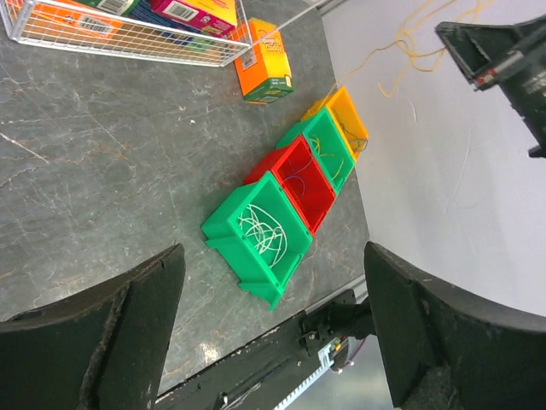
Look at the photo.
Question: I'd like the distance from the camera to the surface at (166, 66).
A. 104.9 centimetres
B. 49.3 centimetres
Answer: B.

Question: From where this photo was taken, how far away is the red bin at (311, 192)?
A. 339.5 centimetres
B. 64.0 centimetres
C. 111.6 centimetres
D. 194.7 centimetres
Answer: B.

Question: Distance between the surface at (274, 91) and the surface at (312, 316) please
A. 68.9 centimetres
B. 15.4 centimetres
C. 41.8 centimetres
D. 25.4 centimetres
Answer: C.

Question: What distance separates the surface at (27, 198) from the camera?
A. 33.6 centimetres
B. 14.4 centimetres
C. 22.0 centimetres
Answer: A.

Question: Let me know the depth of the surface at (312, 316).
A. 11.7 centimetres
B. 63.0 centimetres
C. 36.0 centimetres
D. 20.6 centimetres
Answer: B.

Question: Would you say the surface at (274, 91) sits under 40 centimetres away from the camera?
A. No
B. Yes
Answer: A.

